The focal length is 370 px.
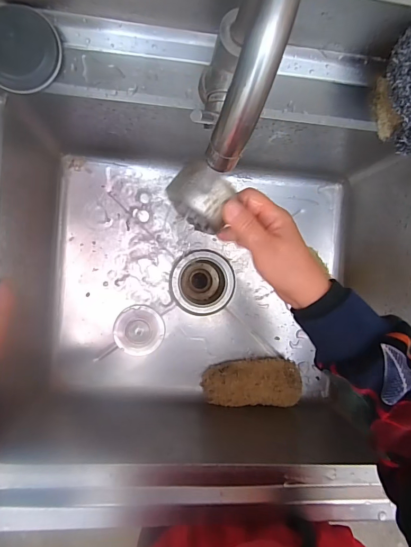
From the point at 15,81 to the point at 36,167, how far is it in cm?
13.3

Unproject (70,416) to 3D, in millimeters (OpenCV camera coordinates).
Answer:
(-217, 229, 589)

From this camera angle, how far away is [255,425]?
0.62 metres

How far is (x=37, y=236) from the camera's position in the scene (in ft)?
1.78

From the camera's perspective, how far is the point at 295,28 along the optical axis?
39.1 cm

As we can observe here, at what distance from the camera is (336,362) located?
1.096 feet

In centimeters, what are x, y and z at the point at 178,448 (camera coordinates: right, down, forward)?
(-4.6, 29.5, 61.8)

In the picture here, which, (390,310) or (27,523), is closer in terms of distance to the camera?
(27,523)

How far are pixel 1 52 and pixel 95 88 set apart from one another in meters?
0.09

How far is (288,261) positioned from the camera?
1.048ft

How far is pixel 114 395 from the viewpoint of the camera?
0.61 meters

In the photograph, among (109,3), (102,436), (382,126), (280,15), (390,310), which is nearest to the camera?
(280,15)

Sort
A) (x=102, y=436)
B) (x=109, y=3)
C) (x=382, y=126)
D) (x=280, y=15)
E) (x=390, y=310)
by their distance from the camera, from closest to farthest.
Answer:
(x=280, y=15), (x=109, y=3), (x=382, y=126), (x=390, y=310), (x=102, y=436)

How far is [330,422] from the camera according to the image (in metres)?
0.58

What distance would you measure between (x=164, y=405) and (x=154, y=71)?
1.655 feet

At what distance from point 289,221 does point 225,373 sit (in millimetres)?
347

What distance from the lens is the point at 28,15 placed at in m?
0.37

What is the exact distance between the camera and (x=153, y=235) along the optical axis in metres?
0.63

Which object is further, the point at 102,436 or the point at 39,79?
the point at 102,436

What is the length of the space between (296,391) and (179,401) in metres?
0.20

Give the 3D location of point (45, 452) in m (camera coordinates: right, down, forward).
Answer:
(-0.246, 0.276, 0.563)

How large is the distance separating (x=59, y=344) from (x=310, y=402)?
42.3 cm

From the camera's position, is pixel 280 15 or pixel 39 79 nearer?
pixel 280 15
